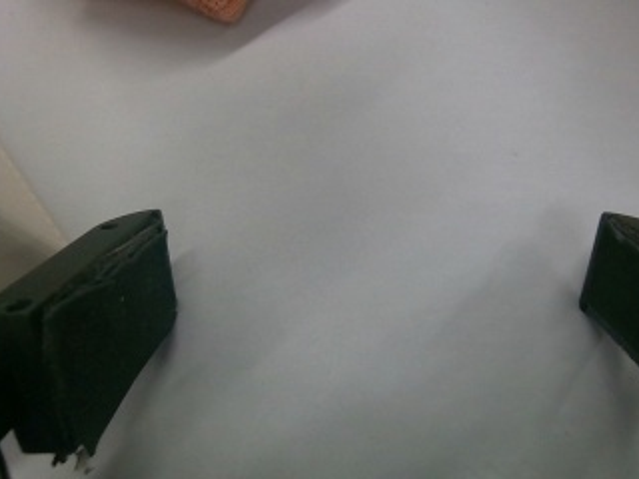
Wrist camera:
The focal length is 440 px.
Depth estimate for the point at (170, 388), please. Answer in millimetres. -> 92 millimetres
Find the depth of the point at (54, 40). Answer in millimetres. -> 134 millimetres
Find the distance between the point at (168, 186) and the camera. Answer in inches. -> 4.4 inches
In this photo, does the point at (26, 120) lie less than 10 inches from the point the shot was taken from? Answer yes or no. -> yes
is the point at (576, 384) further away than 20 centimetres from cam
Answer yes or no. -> no
